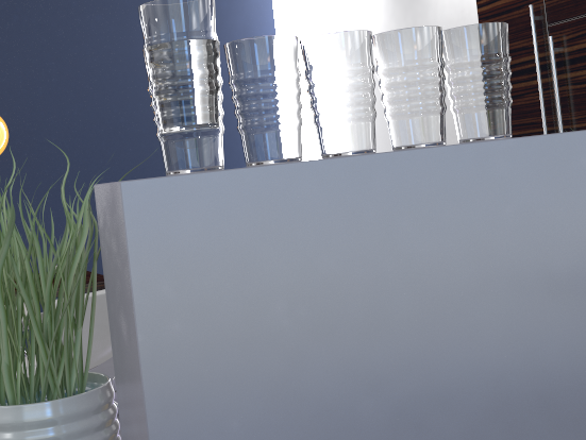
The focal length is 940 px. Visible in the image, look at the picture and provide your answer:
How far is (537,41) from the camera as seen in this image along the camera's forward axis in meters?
5.30

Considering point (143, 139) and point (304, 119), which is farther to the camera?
point (304, 119)

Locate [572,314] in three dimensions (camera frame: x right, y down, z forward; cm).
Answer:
(28, 9, 99)

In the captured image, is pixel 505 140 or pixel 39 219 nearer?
pixel 505 140

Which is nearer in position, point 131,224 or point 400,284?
point 131,224

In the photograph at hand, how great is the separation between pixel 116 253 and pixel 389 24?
616cm

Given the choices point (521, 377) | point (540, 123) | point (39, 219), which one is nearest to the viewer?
point (521, 377)

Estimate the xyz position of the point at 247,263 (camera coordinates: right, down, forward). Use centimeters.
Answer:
(-4, 4, 84)

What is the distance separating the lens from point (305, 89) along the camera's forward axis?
26.6ft

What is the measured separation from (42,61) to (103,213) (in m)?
6.49

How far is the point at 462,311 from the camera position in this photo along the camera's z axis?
931 mm

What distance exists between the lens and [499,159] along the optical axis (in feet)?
3.11

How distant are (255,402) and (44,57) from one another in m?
6.58

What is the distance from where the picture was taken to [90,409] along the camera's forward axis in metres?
0.92

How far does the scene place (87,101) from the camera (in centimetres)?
715

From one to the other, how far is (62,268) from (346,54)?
0.37 meters

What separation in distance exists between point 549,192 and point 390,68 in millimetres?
206

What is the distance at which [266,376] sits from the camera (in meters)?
0.85

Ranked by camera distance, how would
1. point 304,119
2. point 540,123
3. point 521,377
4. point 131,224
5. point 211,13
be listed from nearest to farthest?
1. point 131,224
2. point 211,13
3. point 521,377
4. point 540,123
5. point 304,119

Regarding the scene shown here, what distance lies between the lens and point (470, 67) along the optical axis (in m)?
0.97

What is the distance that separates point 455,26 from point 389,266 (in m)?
5.40

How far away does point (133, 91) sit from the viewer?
7295 millimetres

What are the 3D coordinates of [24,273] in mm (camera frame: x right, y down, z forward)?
(-274, 55, 953)
